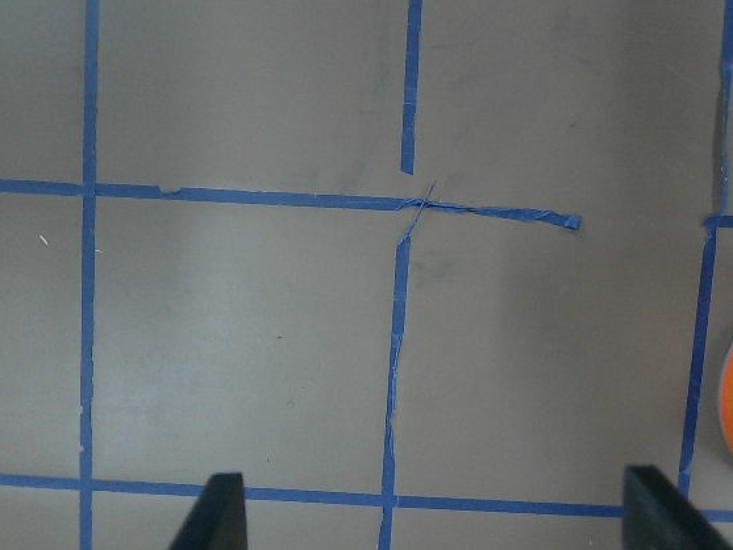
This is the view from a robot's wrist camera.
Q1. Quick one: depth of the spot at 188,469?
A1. Approx. 497 millimetres.

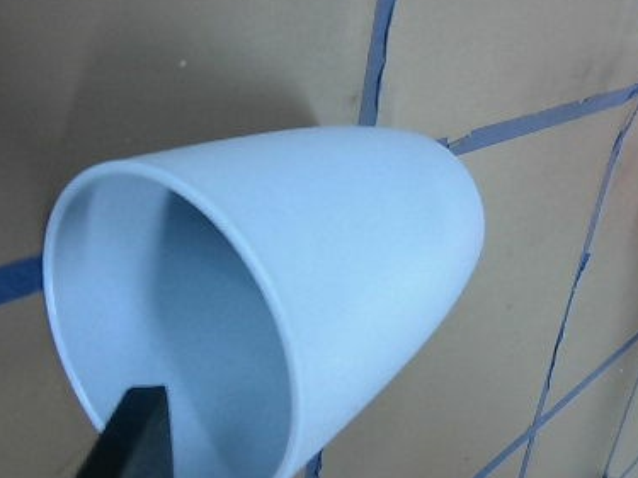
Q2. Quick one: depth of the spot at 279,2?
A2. Approx. 216 millimetres.

